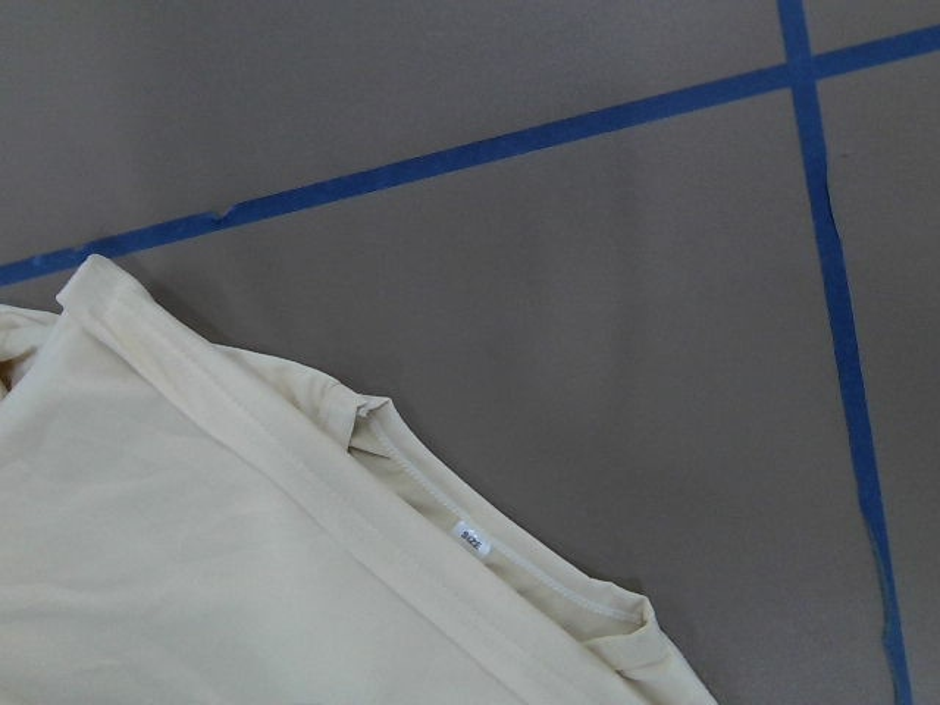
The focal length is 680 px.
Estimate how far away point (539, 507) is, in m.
0.320
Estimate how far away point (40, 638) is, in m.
0.352
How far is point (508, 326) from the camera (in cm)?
30.9
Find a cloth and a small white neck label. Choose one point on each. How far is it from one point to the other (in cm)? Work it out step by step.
Cloth: at (232, 528), depth ≈ 33.2 cm
Small white neck label: at (472, 539), depth ≈ 32.1 cm
Offset in the image plane ≈ 11.7 cm
Depth offset = 33.2 - 32.1 = 1.1 cm
Total distance = sqrt(offset in the image plane^2 + depth offset^2) = sqrt(11.7^2 + 1.1^2) = 11.8 cm
